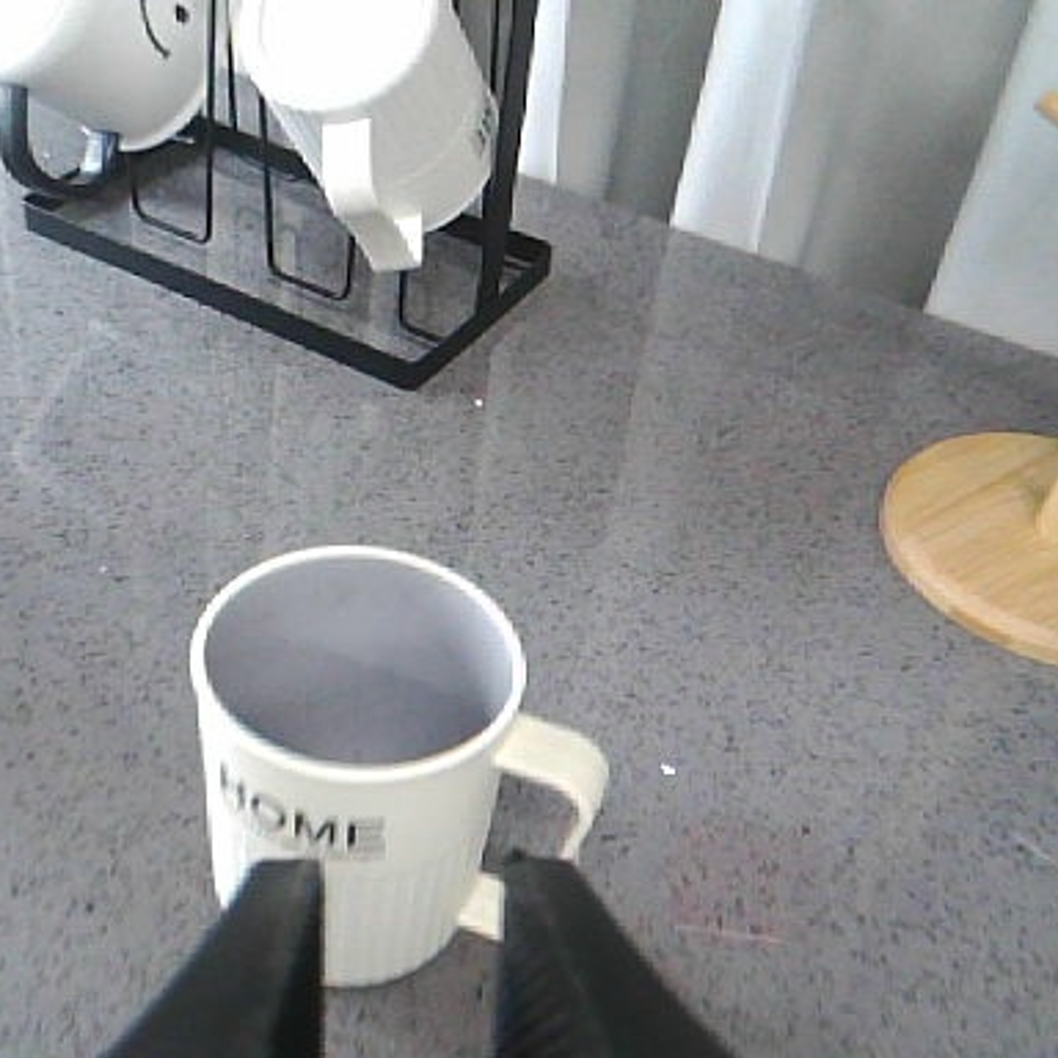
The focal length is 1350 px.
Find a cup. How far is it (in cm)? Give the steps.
Position in the image: (356, 673)
Edges: (238, 580), (489, 936)
Span in the image = sqrt((489 - 238)**2 + (936 - 580)**2) = 436 px
Real span ~ 12.3 cm
Distance = focal length * real span / span in the image = 1350 * 12.3 / 436 = 38.1 cm
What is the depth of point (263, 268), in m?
0.63
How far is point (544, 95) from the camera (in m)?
0.72
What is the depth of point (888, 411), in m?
0.60
